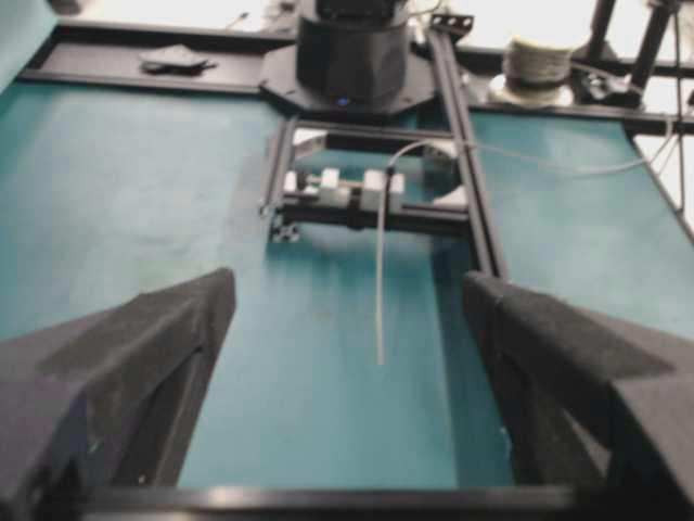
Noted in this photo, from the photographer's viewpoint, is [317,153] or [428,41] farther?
[428,41]

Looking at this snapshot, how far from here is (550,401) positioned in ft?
0.43

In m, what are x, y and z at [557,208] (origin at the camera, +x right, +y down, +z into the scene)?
(0.204, -0.043, 0.632)

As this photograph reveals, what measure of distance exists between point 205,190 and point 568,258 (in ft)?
1.05

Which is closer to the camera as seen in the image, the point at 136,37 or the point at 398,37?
the point at 398,37

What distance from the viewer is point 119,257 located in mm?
536

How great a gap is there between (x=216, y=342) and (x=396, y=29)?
645 mm

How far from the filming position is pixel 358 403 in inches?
17.21

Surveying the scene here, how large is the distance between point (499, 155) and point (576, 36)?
0.647 feet

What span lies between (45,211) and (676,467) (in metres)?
0.57

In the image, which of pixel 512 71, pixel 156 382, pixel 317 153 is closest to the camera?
pixel 156 382

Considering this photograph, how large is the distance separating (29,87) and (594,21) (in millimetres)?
684

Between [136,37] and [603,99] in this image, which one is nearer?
[603,99]

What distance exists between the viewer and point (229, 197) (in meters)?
0.61

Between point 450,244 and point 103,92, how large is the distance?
43.1cm

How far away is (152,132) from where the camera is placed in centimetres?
69.6

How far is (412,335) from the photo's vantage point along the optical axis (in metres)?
0.49

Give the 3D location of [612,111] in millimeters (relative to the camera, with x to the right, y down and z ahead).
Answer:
(316, -165, 786)

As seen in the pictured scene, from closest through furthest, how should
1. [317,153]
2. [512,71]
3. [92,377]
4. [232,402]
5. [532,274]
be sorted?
1. [92,377]
2. [232,402]
3. [532,274]
4. [317,153]
5. [512,71]

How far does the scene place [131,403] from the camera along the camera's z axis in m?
0.10

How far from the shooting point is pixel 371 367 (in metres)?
0.46

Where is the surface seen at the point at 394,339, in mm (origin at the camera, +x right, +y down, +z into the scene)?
(41, 59, 485)

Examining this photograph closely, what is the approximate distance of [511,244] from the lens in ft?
1.91
